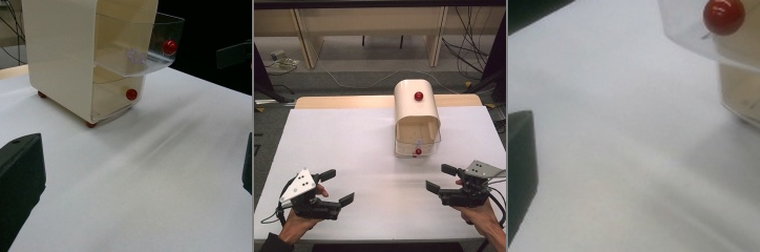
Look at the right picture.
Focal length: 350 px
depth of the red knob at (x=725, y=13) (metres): 0.142
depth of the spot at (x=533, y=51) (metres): 0.493
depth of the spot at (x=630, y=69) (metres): 0.403
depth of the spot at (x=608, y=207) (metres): 0.263
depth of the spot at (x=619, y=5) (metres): 0.551
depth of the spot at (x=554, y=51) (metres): 0.479
